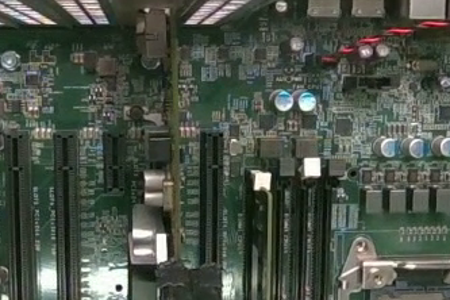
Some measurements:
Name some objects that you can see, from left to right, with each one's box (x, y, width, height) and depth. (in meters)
black memory slot: [199, 131, 25, 134], 0.222 m
silver cylindrical capacitor: [373, 136, 26, 22], 0.224 m
silver cylindrical capacitor: [401, 136, 23, 23], 0.223 m

